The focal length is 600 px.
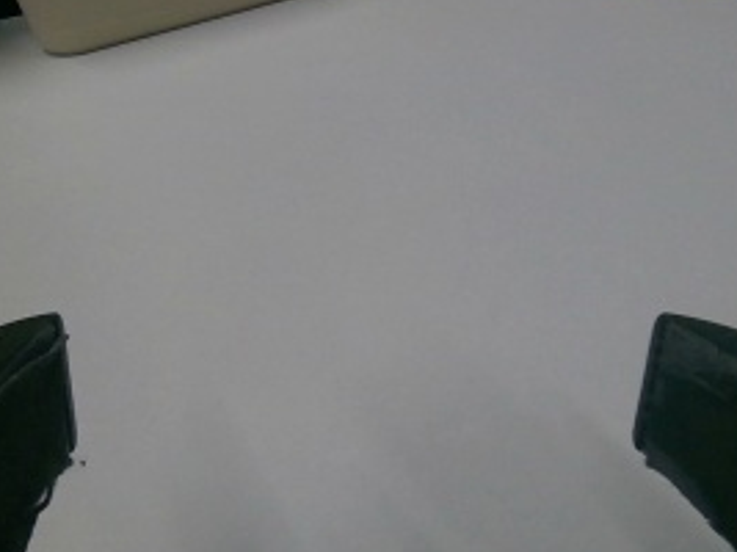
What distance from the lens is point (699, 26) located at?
367 millimetres

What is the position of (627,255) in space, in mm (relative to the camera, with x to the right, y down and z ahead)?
(84, -7, 207)

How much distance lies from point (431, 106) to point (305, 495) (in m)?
0.213

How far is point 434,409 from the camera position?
0.531 ft

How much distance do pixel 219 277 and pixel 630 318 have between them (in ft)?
0.432

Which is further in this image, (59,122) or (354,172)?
(59,122)

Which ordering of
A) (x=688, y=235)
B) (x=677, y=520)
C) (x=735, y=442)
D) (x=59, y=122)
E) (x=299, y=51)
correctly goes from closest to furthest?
(x=735, y=442) → (x=677, y=520) → (x=688, y=235) → (x=59, y=122) → (x=299, y=51)

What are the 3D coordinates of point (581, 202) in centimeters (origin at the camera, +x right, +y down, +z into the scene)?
(7.7, -2.7, 23.2)

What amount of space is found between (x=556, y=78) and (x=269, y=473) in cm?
25.4

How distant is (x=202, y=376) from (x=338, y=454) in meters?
0.049

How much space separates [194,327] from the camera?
0.189 meters

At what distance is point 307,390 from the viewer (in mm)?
168

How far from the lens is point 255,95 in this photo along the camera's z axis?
1.080 feet

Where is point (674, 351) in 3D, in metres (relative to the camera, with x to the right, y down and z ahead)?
(0.042, 0.011, 0.088)

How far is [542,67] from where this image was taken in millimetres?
328

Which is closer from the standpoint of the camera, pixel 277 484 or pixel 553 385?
pixel 277 484

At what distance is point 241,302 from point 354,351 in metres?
0.045

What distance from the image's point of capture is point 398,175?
25.3 cm

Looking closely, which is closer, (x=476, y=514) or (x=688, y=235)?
(x=476, y=514)

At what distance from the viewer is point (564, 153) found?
258 millimetres

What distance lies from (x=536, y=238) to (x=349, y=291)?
0.069 meters

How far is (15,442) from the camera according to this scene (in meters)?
0.067

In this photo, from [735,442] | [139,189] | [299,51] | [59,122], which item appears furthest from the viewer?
[299,51]
